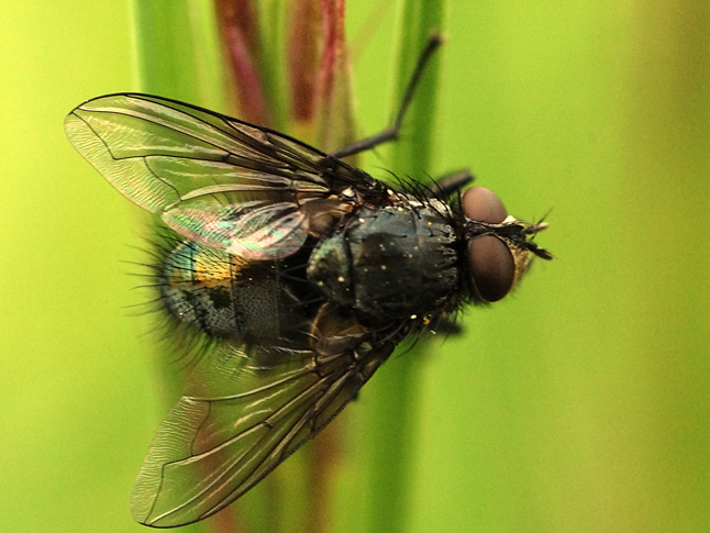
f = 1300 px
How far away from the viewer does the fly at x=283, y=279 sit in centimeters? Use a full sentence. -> Seen from the camera, the fly at x=283, y=279 lies at a depth of 3.0 cm.
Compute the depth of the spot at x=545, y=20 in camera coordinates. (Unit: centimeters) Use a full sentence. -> The spot at x=545, y=20 appears at a camera distance of 3.3 cm.
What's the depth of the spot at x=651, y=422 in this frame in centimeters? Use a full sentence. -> The spot at x=651, y=422 appears at a camera distance of 3.2 cm.
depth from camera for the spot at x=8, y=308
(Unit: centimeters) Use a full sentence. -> The photo places the spot at x=8, y=308 at a depth of 3.2 cm.
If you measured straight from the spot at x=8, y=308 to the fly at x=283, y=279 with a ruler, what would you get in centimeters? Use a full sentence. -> The direct distance between the spot at x=8, y=308 and the fly at x=283, y=279 works out to 0.7 cm.
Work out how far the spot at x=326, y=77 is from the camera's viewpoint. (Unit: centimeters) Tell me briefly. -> The scene depth at the spot at x=326, y=77 is 2.6 cm.
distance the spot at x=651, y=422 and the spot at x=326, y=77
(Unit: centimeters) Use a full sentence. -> The estimated distance from the spot at x=326, y=77 to the spot at x=651, y=422 is 1.3 cm.
